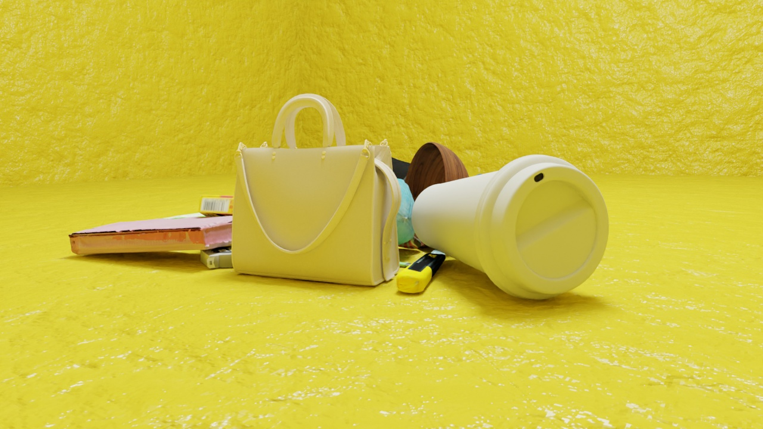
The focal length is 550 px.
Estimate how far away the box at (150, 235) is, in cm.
71.4
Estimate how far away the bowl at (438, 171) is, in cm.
76.9
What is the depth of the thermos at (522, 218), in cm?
57.3
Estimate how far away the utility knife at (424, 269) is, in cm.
61.6
